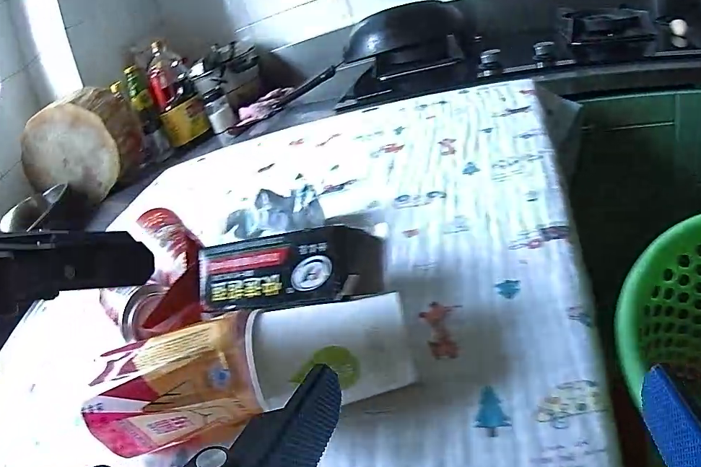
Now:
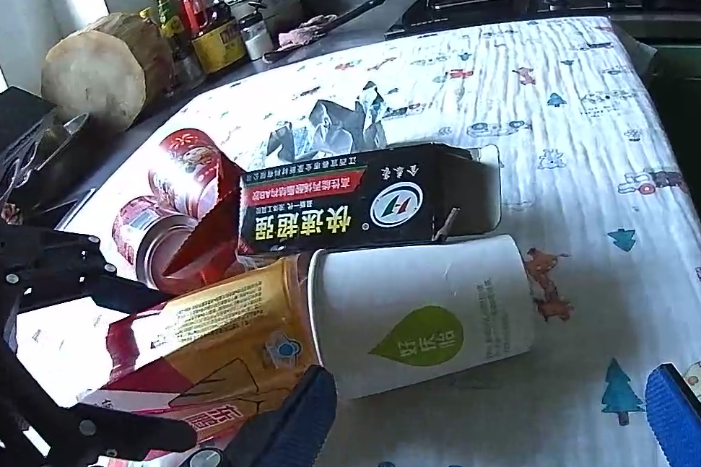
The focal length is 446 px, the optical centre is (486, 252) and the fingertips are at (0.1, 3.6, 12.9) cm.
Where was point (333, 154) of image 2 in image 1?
[271, 233]
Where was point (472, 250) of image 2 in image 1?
[364, 306]
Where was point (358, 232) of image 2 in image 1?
[285, 295]
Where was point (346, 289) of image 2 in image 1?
[273, 336]
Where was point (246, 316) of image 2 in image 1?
[198, 350]
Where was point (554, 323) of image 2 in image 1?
[443, 360]
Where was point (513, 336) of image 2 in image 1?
[400, 371]
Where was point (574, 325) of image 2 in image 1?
[459, 361]
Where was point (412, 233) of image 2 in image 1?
[322, 294]
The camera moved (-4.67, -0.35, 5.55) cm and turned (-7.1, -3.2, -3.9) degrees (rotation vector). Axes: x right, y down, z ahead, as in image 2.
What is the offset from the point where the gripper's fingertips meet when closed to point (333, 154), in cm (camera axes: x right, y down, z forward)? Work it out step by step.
Match in image 1: (271, 233)
Lens distortion: too large to triangulate
Estimated depth ~ 23.7 cm
Right of the camera ~ -8.6 cm
Down from the camera ~ -5.5 cm
From the fingertips = (right, down, depth) - fingertips = (-8.6, -5.5, 23.7) - (0.1, 3.6, 12.9) = (-8.7, -9.1, 10.8) cm
Between the fingers? no
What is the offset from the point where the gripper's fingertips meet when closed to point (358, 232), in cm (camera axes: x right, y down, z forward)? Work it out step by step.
Match in image 1: (285, 295)
Lens distortion: too large to triangulate
Estimated depth ~ 18.8 cm
Right of the camera ~ -5.6 cm
Down from the camera ~ -0.8 cm
From the fingertips = (right, down, depth) - fingertips = (-5.6, -0.8, 18.8) - (0.1, 3.6, 12.9) = (-5.7, -4.4, 5.9) cm
Between the fingers? no
